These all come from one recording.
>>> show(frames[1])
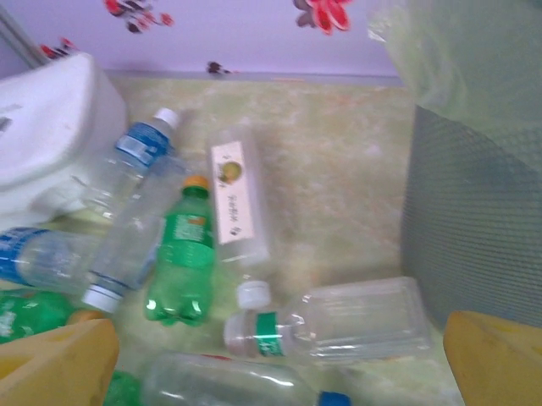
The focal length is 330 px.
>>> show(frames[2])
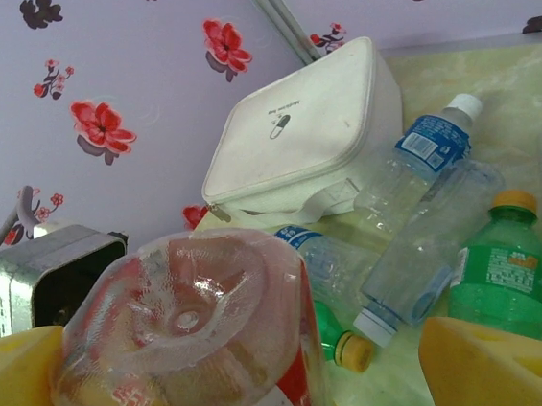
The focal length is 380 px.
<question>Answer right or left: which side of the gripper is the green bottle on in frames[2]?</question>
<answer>Right.</answer>
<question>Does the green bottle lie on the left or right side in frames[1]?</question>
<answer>Left.</answer>
